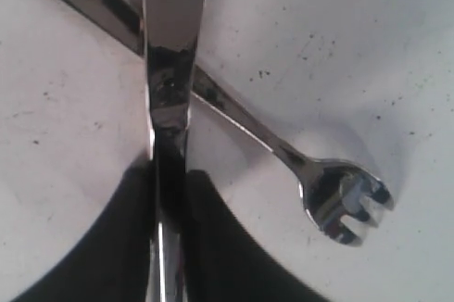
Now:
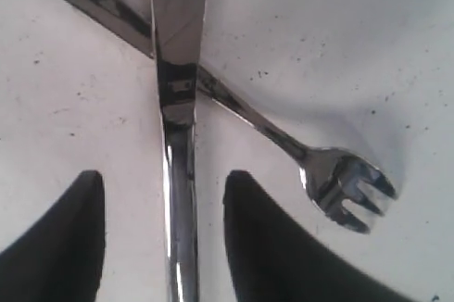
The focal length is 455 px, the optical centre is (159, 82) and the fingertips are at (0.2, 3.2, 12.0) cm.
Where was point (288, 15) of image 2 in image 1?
[297, 7]
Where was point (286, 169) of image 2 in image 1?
[283, 181]
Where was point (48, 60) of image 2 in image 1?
[7, 52]
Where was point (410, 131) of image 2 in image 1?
[414, 137]
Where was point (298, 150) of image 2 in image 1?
[297, 160]
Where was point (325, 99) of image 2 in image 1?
[330, 104]
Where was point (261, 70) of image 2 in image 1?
[263, 70]
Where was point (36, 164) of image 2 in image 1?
out of view
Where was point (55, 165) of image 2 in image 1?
[13, 179]
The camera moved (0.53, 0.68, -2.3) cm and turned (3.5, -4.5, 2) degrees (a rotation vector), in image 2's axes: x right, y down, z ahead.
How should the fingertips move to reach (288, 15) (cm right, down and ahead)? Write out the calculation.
Same point in image 1: (297, 7)
Lens distortion: small
Corrected for the turn = (297, 7) rotated by (-3.5, 4.5, -2) degrees = (333, 28)
Parallax in x = 333 − 288 = 45 px
Pixels from centre = 333 − 159 = 174 px
Depth = (focal length × move right − pixels from centre × move ahead) ÷ parallax = (455 × 0.53 − 174 × (-2.3)) ÷ 45 = (241.15 − (-400.2)) ÷ 45 = 641.35 ÷ 45 = 14.3 cm
Right of the camera = (x − centre x) × depth ÷ focal length = (288 − 159) × 14.3 ÷ 455 = 4.1 cm
Down from the camera = (y − centre y) × depth ÷ focal length = (15 − 82) × 14.3 ÷ 455 = -2.1 cm
Offset = (right, down, depth) − fingertips = (4.1, -2.1, 14.3) − (0.2, 3.2, 12.0) = (3.9, -5.3, 2.3) cm
Would closing now pinch that exact spot? no
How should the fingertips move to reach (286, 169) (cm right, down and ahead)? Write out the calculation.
Same point in image 1: (283, 181)
Lens distortion: small
Corrected for the turn = (283, 181) rotated by (-3.5, 4.5, -2) degrees = (329, 208)
Parallax in x = 329 − 286 = 43 px
Pixels from centre = 329 − 159 = 170 px
Depth = (focal length × move right − pixels from centre × move ahead) ÷ parallax = (455 × 0.53 − 170 × (-2.3)) ÷ 43 = (241.15 − (-391)) ÷ 43 = 632.15 ÷ 43 = 14.7 cm
Right of the camera = (x − centre x) × depth ÷ focal length = (286 − 159) × 14.7 ÷ 455 = 4.1 cm
Down from the camera = (y − centre y) × depth ÷ focal length = (169 − 82) × 14.7 ÷ 455 = 2.8 cm
Offset = (right, down, depth) − fingertips = (4.1, 2.8, 14.7) − (0.2, 3.2, 12.0) = (3.9, -0.4, 2.7) cm
Would closing now pinch that exact spot? no
